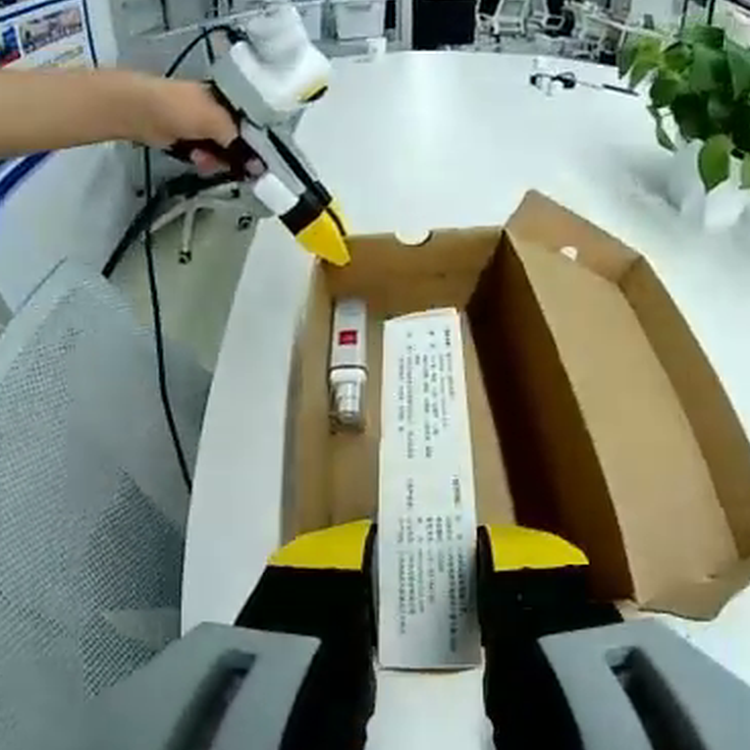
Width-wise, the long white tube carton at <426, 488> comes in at 0.026 metres.
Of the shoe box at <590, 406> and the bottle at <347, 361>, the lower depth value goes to the shoe box.
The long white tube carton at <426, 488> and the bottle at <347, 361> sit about 0.219 metres from each other.
